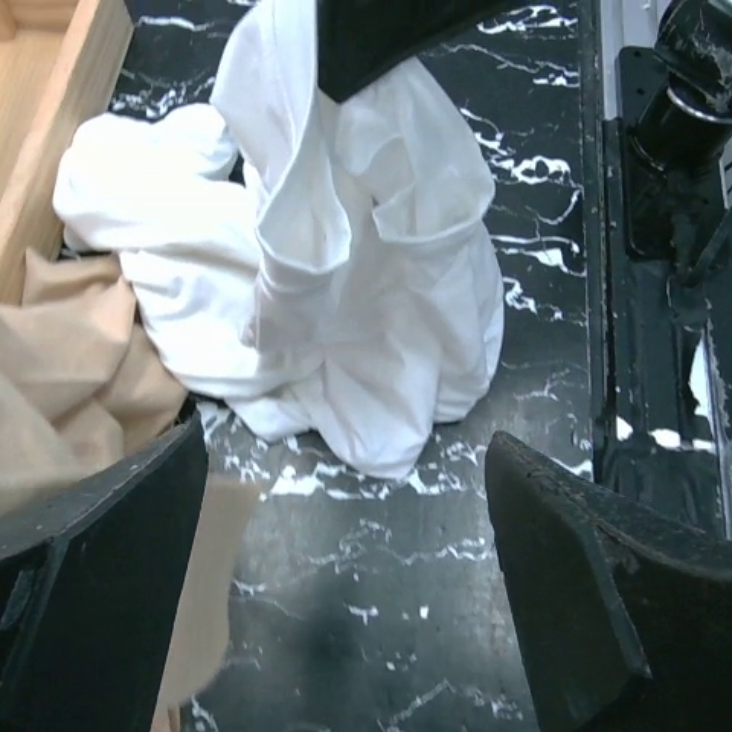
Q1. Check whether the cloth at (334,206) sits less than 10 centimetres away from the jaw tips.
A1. Yes

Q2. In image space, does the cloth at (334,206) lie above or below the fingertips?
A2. Above

